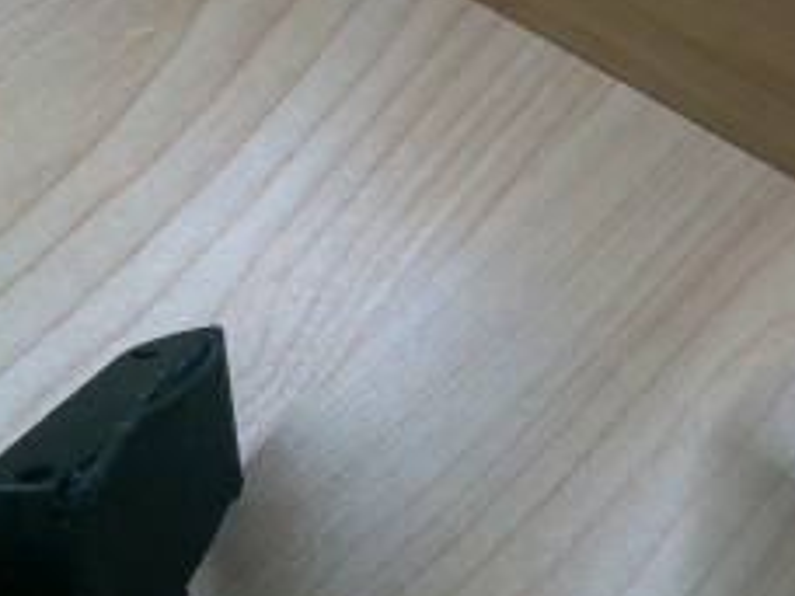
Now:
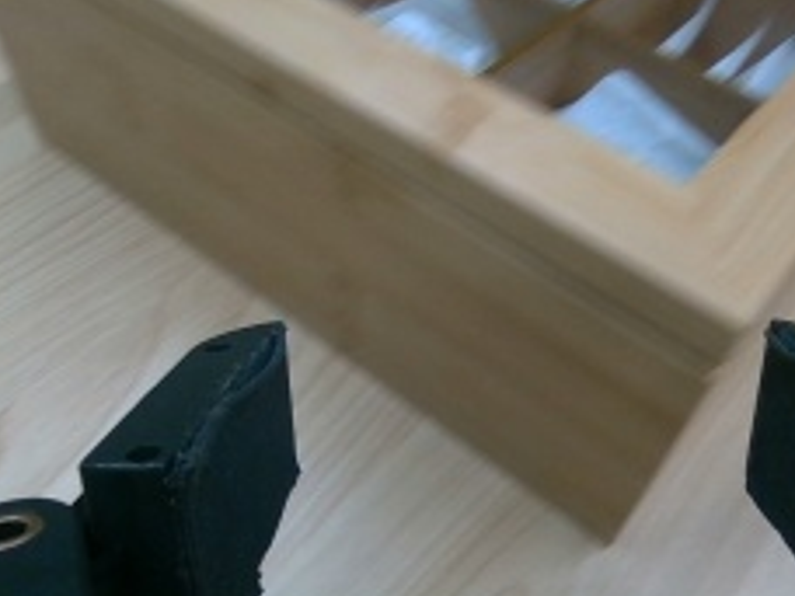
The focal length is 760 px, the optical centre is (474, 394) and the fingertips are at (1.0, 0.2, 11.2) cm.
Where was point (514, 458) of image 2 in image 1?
[766, 146]
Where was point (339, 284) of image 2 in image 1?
out of view
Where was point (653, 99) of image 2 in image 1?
out of view
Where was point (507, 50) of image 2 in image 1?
out of view
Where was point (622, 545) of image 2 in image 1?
out of view
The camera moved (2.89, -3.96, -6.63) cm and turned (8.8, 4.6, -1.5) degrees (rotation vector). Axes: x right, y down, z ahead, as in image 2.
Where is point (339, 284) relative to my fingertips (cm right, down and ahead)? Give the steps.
Match in image 1: out of view, so can't triangulate
Depth by eye ≈ 18.8 cm
Right of the camera = (x - centre x) · depth / focal length = (339 - 474) · 18.8 / 760 = -3.3 cm
Down from the camera = (y - centre y) · depth / focal length = (284 - 394) · 18.8 / 760 = -2.7 cm
Offset = (right, down, depth) - fingertips = (-3.3, -2.7, 18.8) - (1.0, 0.2, 11.2) = (-4.3, -2.9, 7.6) cm
If I closed now, would that point be between the fingertips? no
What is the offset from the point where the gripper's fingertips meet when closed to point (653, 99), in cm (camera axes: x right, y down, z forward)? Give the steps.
Match in image 1: out of view, so can't triangulate
Depth by eye ≈ 18.8 cm
Right of the camera = (x - centre x) · depth / focal length = (653 - 474) · 18.8 / 760 = 4.4 cm
Down from the camera = (y - centre y) · depth / focal length = (99 - 394) · 18.8 / 760 = -7.3 cm
Offset = (right, down, depth) - fingertips = (4.4, -7.3, 18.8) - (1.0, 0.2, 11.2) = (3.4, -7.5, 7.6) cm
If I closed now, would that point be between the fingertips? no
